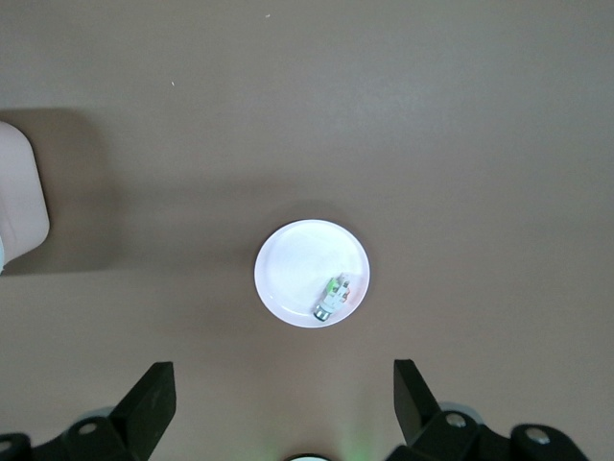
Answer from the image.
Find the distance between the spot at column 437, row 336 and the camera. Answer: 64.0 cm
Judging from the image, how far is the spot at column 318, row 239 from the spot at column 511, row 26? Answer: 41.1 cm
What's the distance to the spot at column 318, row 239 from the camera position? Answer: 59.3 cm
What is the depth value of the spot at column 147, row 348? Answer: 64.6 cm
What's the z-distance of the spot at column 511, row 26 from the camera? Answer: 51.6 cm
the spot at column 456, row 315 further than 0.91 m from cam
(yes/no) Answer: no
